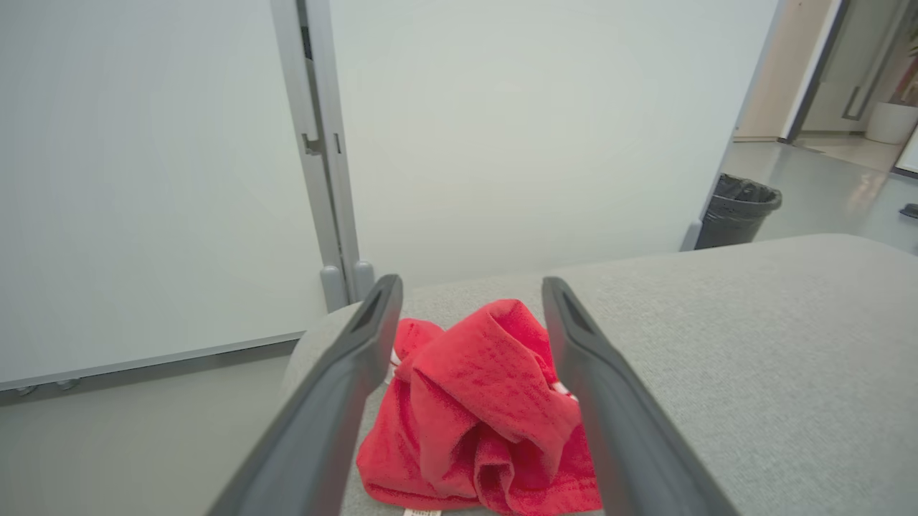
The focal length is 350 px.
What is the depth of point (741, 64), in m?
0.818
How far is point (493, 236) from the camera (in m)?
0.834
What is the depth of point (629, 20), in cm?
68.7
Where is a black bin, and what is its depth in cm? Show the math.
Pixel: (739, 208)
Edge pixels: (707, 208), (758, 227)
Size in pixels = sqrt((758 - 707)^2 + (227 - 208)^2) = 54 px
Actual size ≈ 14.8 cm
Distance from the camera = focal length * actual size / size in pixels = 350 * 14.8 / 54 = 95.9 cm
